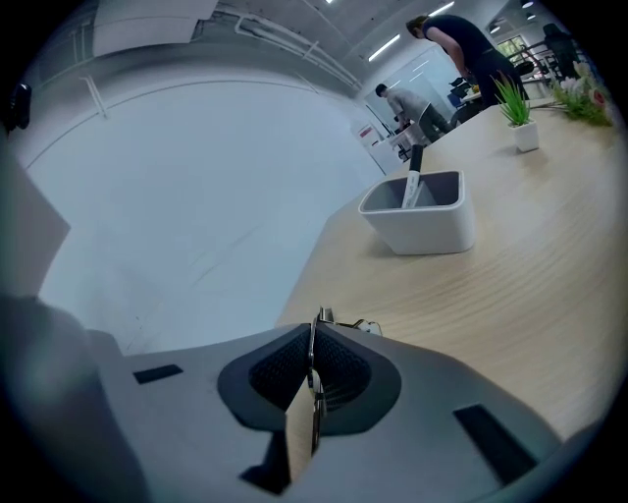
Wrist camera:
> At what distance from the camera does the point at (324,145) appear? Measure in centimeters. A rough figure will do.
117 cm
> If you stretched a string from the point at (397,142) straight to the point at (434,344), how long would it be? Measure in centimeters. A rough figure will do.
313 cm
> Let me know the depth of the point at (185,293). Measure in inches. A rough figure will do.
15 in
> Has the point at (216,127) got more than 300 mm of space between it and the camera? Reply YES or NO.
YES
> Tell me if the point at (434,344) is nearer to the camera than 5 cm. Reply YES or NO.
NO
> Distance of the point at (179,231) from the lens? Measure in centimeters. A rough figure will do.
41 cm
